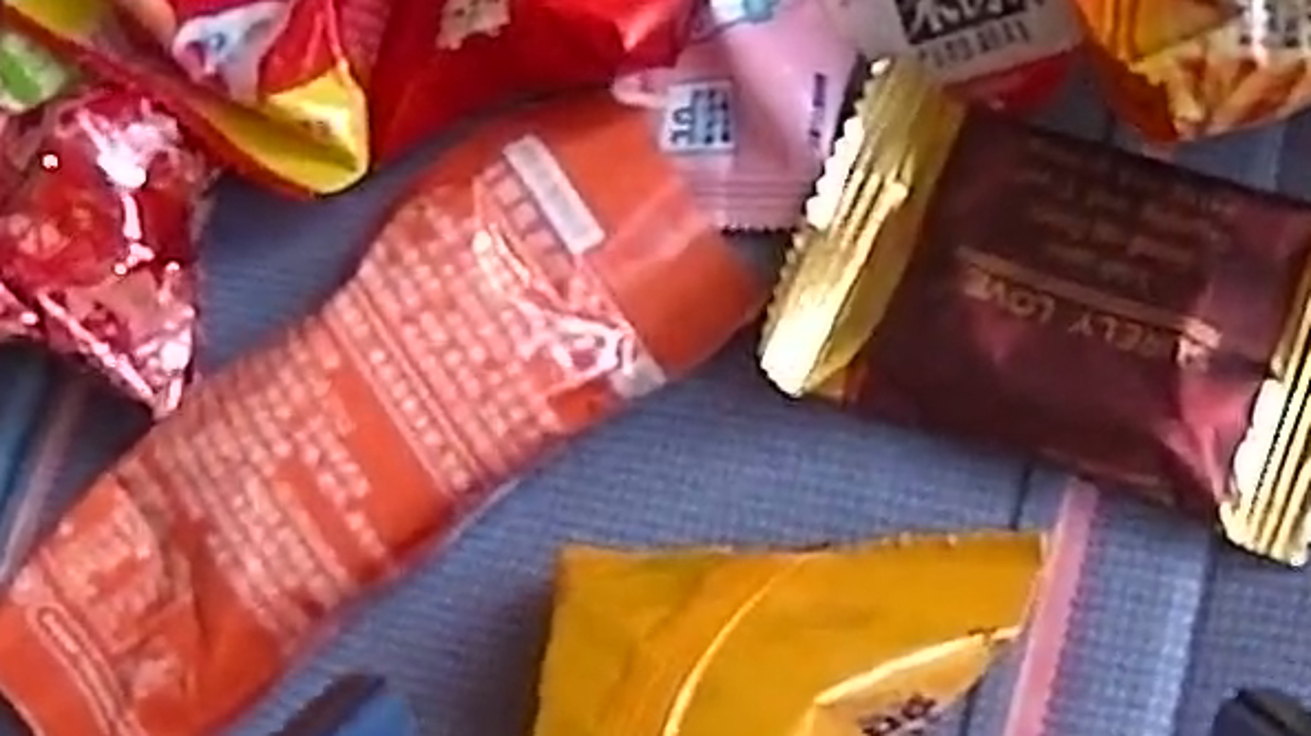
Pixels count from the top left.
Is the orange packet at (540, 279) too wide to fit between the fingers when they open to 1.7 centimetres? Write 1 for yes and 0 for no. 1
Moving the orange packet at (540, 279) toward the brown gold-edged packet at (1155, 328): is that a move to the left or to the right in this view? right
